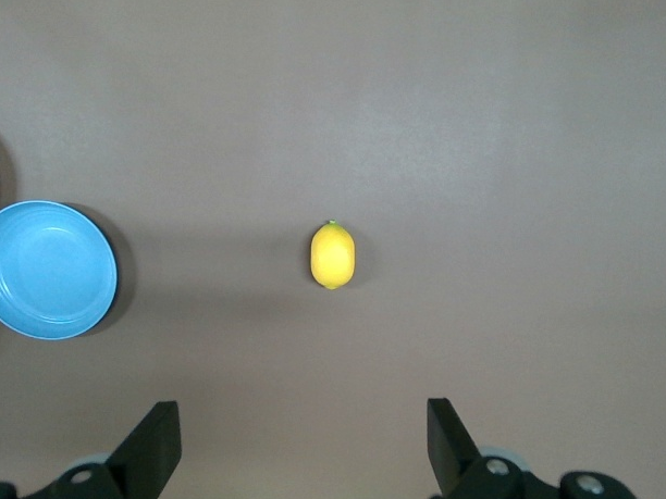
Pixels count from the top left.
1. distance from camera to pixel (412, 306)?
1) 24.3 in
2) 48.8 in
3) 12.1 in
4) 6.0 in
1
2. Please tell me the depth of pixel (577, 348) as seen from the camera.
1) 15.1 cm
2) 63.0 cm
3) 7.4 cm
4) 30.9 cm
2
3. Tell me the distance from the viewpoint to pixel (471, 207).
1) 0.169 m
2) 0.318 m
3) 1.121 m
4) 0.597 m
4
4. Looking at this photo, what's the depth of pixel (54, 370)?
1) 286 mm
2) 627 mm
2
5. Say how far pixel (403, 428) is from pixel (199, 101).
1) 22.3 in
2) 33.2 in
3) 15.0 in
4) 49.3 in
1
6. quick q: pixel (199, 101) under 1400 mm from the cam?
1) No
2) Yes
2
